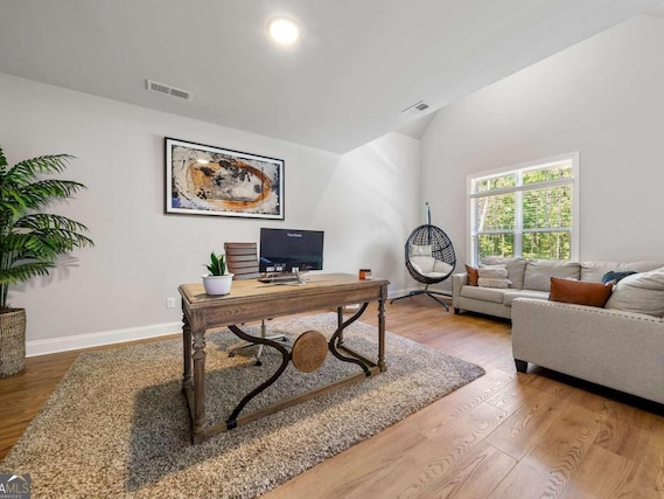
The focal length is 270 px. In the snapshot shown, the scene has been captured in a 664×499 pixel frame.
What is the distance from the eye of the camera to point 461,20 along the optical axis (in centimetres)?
179

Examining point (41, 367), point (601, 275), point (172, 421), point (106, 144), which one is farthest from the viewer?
point (601, 275)

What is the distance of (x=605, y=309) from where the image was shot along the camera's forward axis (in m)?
1.83

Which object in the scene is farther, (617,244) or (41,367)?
(617,244)

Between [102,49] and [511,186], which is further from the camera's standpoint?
[511,186]

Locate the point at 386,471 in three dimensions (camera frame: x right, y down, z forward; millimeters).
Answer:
(241, 980, 1198)

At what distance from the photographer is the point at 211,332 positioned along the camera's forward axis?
3.04m

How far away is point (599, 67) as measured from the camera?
346 cm

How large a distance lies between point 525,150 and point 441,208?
5.12ft

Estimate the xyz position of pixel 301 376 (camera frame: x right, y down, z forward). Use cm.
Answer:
(-23, 96, 203)

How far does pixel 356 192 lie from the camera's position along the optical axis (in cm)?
462

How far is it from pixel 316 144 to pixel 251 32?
2089 millimetres

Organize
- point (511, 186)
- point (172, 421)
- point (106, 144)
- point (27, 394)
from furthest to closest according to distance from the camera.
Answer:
point (511, 186) → point (106, 144) → point (27, 394) → point (172, 421)

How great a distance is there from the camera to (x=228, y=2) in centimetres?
164

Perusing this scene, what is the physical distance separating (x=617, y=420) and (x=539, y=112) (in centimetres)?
408

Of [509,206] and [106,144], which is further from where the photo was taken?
[509,206]

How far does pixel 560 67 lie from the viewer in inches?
149

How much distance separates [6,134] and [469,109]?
19.6 ft

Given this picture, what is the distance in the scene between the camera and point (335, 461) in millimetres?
1252

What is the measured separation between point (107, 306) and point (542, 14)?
167 inches

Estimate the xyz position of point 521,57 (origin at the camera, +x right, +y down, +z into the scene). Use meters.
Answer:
(1.51, -1.53, 2.18)

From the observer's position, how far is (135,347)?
2.53m

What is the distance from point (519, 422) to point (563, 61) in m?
4.70
